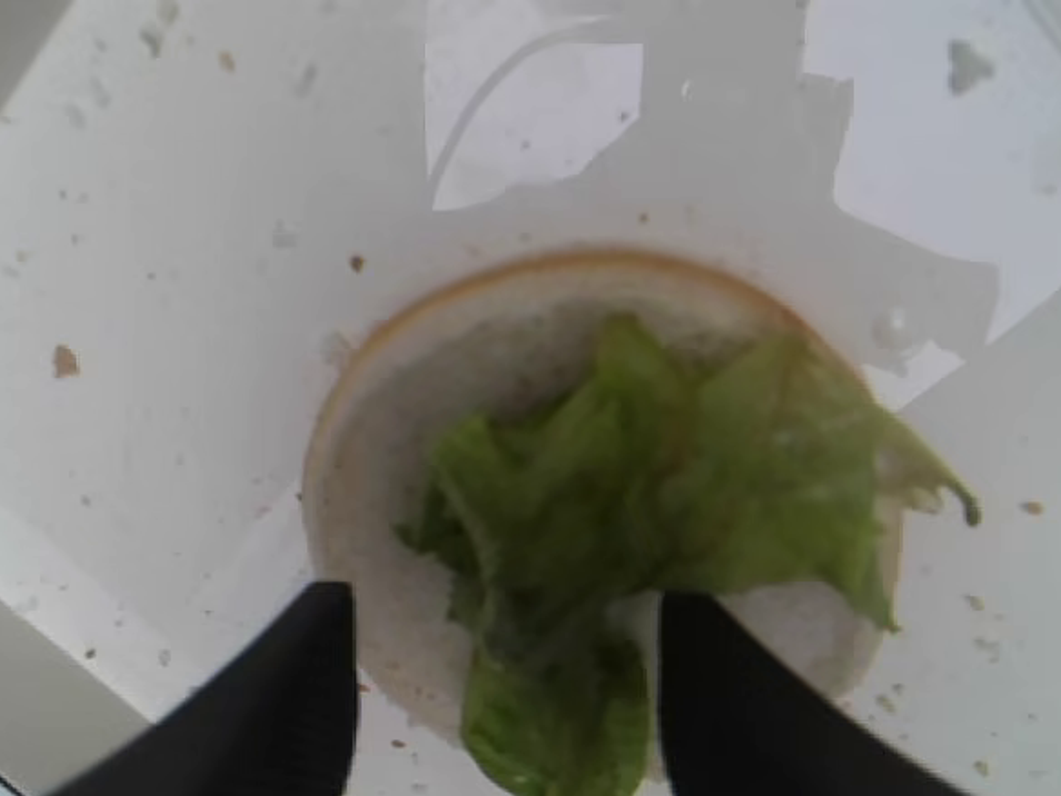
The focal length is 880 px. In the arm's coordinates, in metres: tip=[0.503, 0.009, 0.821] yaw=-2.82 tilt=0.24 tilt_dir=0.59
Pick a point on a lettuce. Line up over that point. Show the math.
Lettuce: pixel (653, 529)
Spot straight below the gripper: (508, 654)
Offset right in the image ≈ 0.017 m
Offset up in the image ≈ 0.020 m
Image right, in the arm's axes = (cos(yaw), sin(yaw)) = (cos(-2.82), sin(-2.82)) = (-0.949, -0.316)
Image up, in the arm's axes = (-sin(yaw), cos(yaw)) = (0.316, -0.949)
Move = offset right * image right + offset up * image up = 0.017 * (-0.949, -0.316) + 0.020 * (0.316, -0.949) = (-0.010, -0.024) m
Target = tip + move = (0.503, 0.009) + (-0.010, -0.024) = (0.493, -0.015) m
Distance to move = sqrt((-0.010)^2 + (-0.024)^2) = 0.026 m
Already lined up (within 0.02 m)? 0.026 >= 0.02, so no
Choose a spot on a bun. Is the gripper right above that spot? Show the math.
Bun: pixel (380, 471)
Spot straight below the gripper: (508, 654)
Offset right in the image ≈ -0.027 m
Offset up in the image ≈ 0.011 m
Image right, in the arm's axes = (cos(yaw), sin(yaw)) = (cos(-2.82), sin(-2.82)) = (-0.949, -0.316)
Image up, in the arm's axes = (-sin(yaw), cos(yaw)) = (0.316, -0.949)
Move = offset right * image right + offset up * image up = -0.027 * (-0.949, -0.316) + 0.011 * (0.316, -0.949) = (0.029, -0.002) m
Target = tip + move = (0.503, 0.009) + (0.029, -0.002) = (0.532, 0.007) m
Distance to move = sqrt(0.029^2 + (-0.002)^2) = 0.029 m
Lined up (within 0.02 m)? 0.029 >= 0.02, so no
